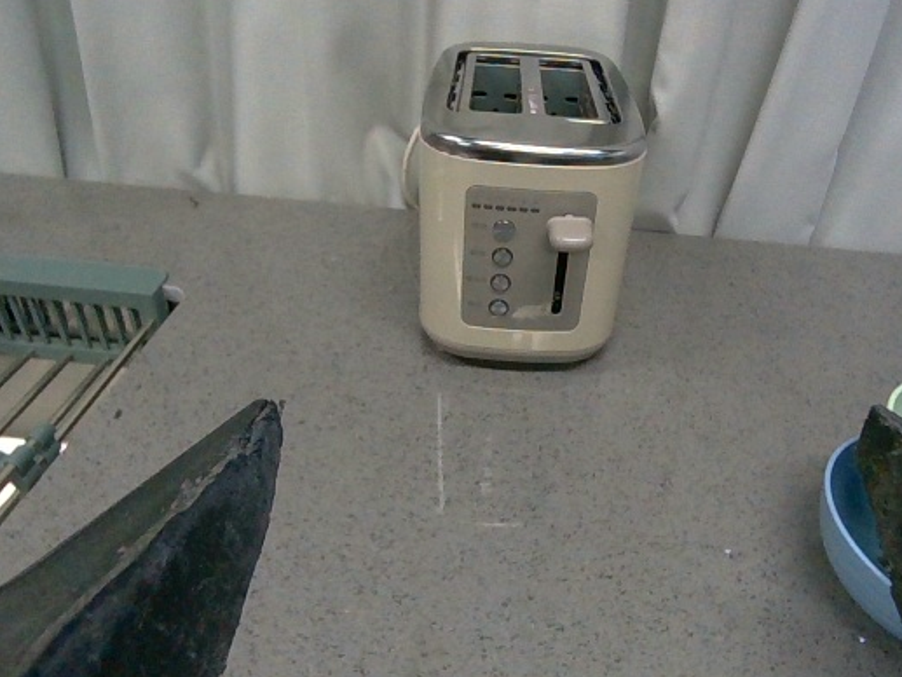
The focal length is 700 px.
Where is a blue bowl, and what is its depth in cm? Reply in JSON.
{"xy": [854, 567], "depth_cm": 33.9}
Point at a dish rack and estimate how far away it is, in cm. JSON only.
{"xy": [39, 332], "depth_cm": 62.4}
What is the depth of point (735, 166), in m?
0.695
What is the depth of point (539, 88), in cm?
52.6
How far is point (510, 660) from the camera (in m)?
0.341
